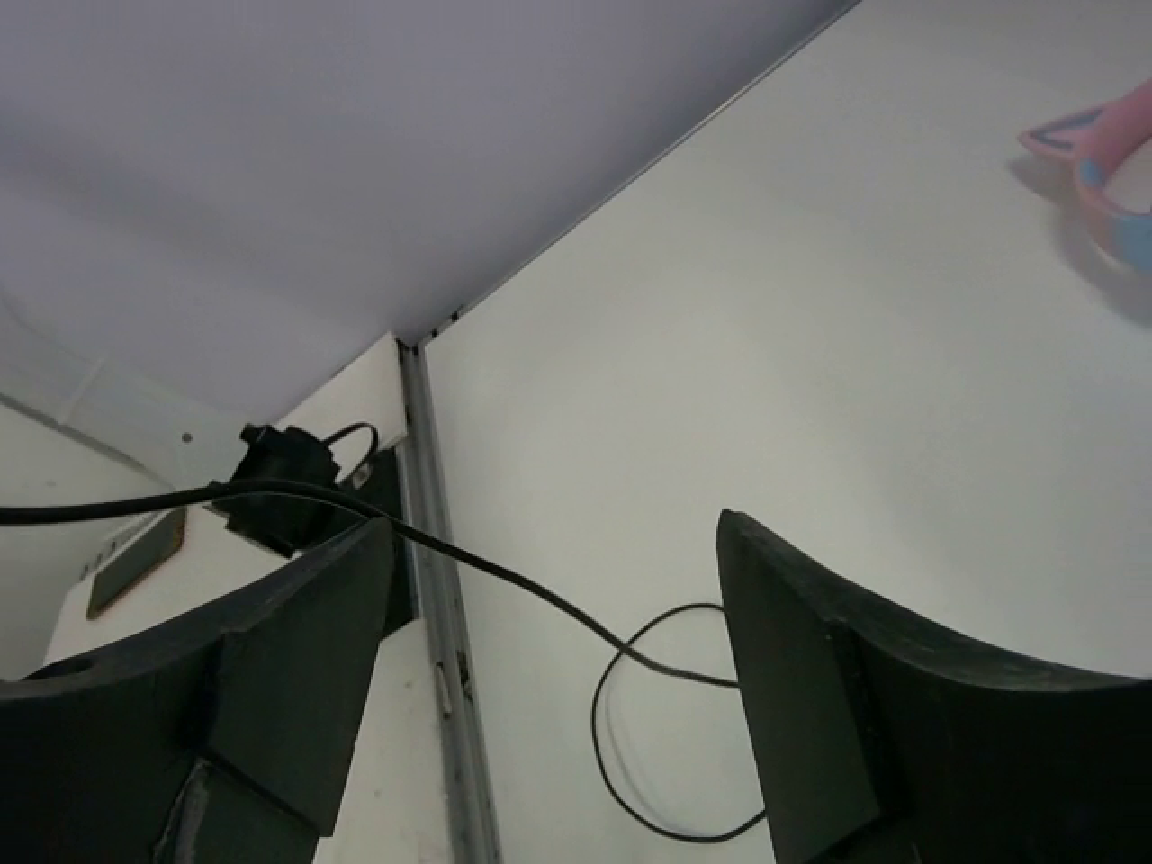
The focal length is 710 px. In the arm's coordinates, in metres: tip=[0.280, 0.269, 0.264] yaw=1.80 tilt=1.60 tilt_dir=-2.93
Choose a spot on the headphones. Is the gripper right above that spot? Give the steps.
Headphones: at (1093, 139)
Going straight down, the gripper lands at: (866, 799)
Gap right in the picture ≈ 0.212 m
Gap up in the picture ≈ 0.282 m
Picture right, in the arm's axes = (cos(yaw), sin(yaw)) = (cos(1.80), sin(1.80)) = (-0.227, 0.974)
Picture up, in the arm's axes = (-sin(yaw), cos(yaw)) = (-0.974, -0.227)
Move = gap right · picture right + gap up · picture up = 0.212 · (-0.227, 0.974) + 0.282 · (-0.974, -0.227) = (-0.323, 0.142) m
Goal = tip + move = (0.280, 0.269) + (-0.323, 0.142) = (-0.043, 0.411) m
Distance to move = √((-0.323)² + 0.142²) = 0.353 m
Lined up (within 0.02 m)? 0.353 ≥ 0.02, so no
